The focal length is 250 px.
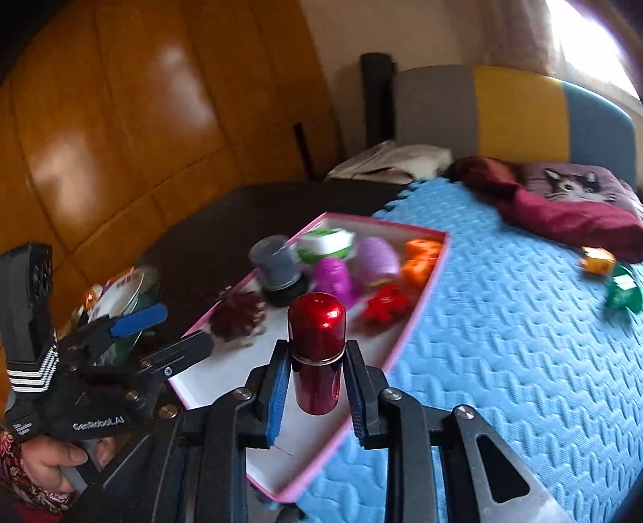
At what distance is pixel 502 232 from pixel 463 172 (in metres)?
0.40

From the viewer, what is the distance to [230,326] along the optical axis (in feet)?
0.72

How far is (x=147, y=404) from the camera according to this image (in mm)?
86

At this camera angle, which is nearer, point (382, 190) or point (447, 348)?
point (447, 348)

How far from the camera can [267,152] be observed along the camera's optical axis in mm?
1033

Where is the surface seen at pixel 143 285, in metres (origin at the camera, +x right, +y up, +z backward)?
(-0.427, -0.011, -0.505)

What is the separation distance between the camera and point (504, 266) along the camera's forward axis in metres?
0.23

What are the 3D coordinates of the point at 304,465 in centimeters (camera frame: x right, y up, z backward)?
(-0.8, -13.2, -14.1)

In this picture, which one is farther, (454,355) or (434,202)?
(434,202)

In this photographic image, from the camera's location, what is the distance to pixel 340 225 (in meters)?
0.34

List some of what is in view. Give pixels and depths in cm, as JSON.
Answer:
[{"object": "tray", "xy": [369, 343], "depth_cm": 20.9}]

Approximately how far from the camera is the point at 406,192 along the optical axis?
417 millimetres

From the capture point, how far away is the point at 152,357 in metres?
0.11

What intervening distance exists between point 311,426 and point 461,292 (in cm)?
19.1

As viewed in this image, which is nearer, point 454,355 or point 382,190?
point 454,355

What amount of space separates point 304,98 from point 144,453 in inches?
57.25

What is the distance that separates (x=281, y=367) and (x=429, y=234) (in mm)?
241

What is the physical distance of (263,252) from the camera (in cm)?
25.0
